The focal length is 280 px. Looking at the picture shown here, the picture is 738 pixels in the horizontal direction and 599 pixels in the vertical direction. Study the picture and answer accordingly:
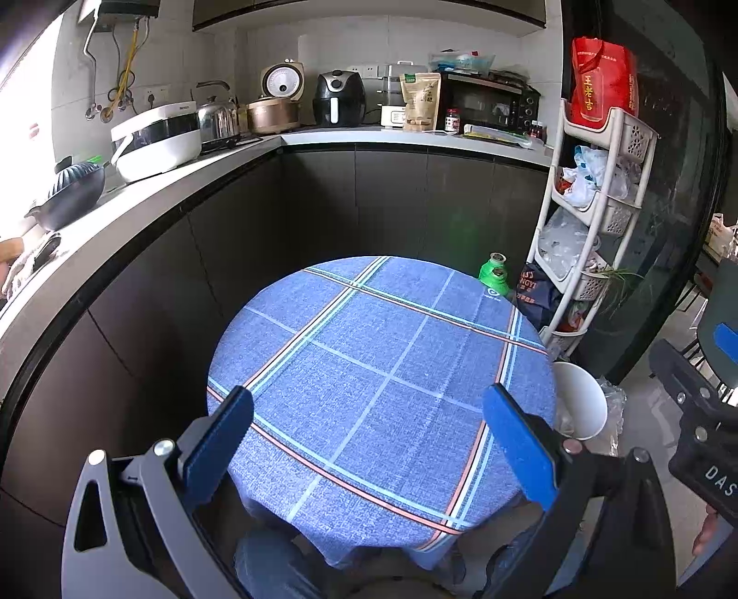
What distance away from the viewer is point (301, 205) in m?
1.213

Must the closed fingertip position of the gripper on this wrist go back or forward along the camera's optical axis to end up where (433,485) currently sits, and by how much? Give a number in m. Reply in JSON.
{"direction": "forward", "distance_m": 0.143}

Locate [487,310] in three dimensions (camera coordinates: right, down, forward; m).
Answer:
(0.226, 0.010, 0.511)

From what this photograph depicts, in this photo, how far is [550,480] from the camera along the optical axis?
0.188 ft

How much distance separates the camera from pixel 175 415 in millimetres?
494

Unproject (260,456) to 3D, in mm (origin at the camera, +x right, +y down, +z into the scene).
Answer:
(-134, 186, 296)

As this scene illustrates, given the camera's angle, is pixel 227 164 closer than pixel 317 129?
Yes

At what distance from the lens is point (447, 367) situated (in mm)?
415

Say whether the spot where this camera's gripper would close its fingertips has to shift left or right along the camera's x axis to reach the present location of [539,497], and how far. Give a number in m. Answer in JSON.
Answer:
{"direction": "right", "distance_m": 0.052}

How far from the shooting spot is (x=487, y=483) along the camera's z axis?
269mm

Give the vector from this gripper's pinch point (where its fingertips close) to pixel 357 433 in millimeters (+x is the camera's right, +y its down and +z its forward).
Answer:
(-15, 126, 200)

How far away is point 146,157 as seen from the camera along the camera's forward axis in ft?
1.750

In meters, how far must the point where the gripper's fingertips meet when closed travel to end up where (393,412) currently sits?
0.251

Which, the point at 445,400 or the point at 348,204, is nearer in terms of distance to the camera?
the point at 445,400

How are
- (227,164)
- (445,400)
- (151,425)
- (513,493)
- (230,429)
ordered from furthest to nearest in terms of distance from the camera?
(227,164) → (151,425) → (445,400) → (513,493) → (230,429)

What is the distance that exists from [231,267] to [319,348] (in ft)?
1.673

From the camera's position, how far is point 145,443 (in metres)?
0.378

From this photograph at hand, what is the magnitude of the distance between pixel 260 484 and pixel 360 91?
148.1cm

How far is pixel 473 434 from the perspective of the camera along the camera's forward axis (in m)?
0.324

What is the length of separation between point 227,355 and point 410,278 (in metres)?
0.387

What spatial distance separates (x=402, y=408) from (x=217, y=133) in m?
1.210

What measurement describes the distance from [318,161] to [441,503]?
1222 mm

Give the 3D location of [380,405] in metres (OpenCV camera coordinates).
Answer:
(0.014, 0.133, 0.363)

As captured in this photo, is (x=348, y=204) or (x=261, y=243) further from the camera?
(x=348, y=204)

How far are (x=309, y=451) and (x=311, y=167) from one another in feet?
3.696

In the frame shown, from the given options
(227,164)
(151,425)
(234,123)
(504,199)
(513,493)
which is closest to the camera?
(513,493)

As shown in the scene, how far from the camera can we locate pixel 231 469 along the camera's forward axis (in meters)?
0.280
